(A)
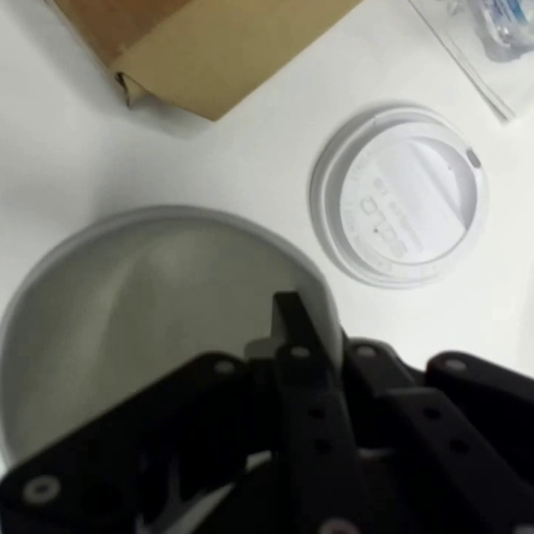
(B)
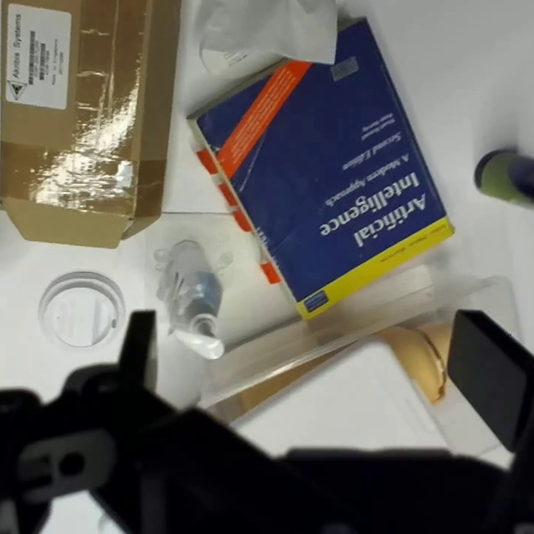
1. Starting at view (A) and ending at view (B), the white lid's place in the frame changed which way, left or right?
left
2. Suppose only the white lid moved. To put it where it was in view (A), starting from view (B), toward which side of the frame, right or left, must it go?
right
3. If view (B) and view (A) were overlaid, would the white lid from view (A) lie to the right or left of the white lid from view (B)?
right
